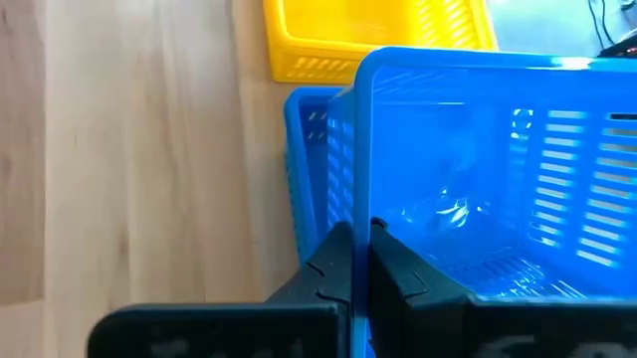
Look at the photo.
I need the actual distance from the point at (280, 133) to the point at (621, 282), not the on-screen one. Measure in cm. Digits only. 24.1
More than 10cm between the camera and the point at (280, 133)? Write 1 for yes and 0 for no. 1
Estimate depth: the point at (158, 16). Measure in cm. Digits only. 23.9
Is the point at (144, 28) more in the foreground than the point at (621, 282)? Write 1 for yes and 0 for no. 0
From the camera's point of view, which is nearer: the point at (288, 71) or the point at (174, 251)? point at (174, 251)
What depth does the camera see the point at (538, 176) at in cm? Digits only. 21.1
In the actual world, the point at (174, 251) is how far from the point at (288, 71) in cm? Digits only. 15.7
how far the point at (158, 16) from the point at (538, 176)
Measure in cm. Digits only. 29.2
